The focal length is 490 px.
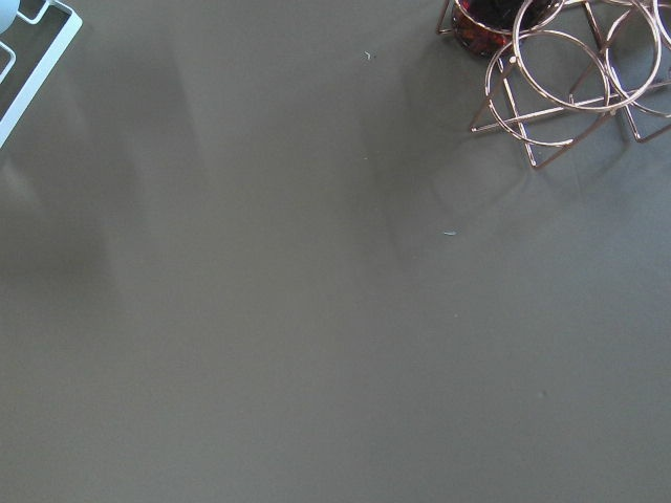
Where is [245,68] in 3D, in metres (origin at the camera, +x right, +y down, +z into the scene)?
(-0.076, -0.157, 0.413)

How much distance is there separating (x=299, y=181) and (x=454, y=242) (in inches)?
5.27

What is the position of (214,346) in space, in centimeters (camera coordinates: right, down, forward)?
(-9.5, 7.2, 38.0)

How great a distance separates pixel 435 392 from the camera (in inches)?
14.61

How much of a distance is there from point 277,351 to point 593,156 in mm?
299

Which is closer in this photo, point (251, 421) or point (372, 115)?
point (251, 421)

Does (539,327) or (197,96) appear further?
(197,96)

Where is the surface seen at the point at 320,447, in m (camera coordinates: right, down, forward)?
(-0.012, 0.146, 0.367)

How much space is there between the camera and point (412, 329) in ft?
1.241

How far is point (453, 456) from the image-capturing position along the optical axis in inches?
14.33

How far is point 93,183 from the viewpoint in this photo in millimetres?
401

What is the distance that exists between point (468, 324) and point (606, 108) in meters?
0.177

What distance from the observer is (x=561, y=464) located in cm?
36.1

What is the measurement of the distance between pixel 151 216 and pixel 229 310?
0.330 feet

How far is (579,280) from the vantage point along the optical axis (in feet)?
1.249

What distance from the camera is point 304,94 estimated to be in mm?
408

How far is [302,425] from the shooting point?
0.370m

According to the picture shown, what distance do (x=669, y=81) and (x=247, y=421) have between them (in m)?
0.438

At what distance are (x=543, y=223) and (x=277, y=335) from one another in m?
0.229

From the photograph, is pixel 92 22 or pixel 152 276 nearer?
pixel 152 276

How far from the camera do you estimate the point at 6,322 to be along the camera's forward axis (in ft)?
1.267
